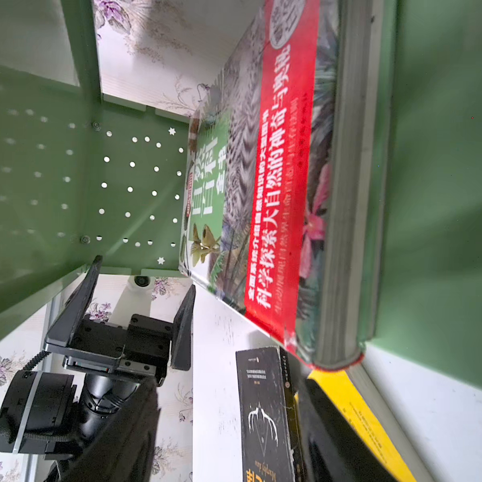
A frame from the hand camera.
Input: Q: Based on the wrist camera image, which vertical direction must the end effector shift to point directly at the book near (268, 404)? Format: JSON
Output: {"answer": "down"}
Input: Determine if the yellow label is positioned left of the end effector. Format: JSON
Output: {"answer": false}
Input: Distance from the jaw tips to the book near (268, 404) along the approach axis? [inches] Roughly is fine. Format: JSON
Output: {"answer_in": 6}
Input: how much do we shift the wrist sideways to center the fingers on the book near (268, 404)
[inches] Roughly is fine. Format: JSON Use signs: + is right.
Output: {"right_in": 2}
